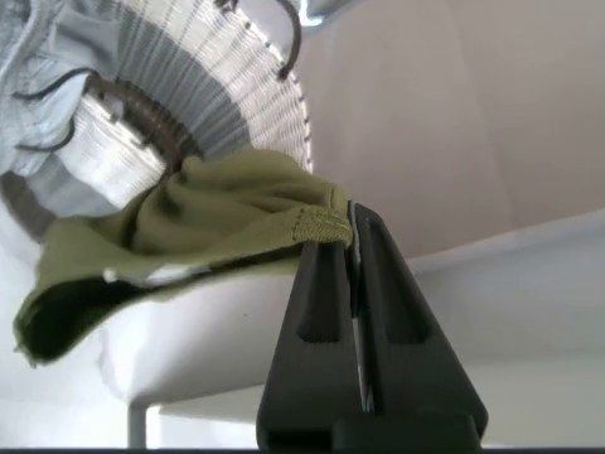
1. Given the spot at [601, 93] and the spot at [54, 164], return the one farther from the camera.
the spot at [601, 93]
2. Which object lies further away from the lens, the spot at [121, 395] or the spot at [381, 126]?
the spot at [381, 126]
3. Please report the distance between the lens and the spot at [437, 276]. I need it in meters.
~1.051 metres
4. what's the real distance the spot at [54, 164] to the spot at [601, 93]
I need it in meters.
~0.973 metres
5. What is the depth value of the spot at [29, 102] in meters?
~0.376 metres
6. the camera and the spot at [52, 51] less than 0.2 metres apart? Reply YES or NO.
NO
